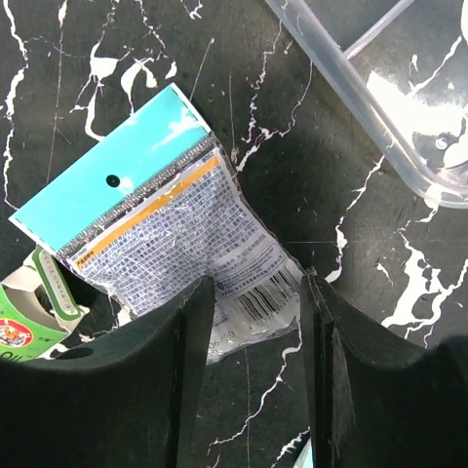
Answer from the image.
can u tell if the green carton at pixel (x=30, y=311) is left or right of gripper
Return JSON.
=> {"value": "left"}
